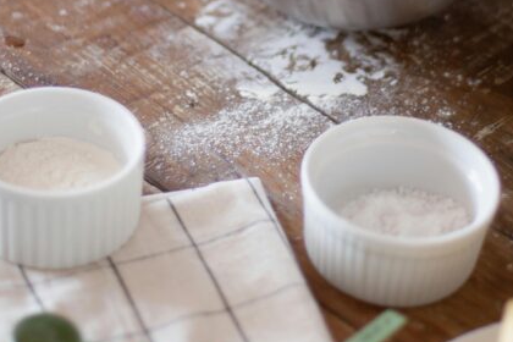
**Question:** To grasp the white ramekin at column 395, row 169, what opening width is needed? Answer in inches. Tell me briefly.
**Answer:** I'd estimate 4.0 in.

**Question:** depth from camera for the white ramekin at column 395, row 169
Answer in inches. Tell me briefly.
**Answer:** Roughly 37.9 in from the viewpoint.

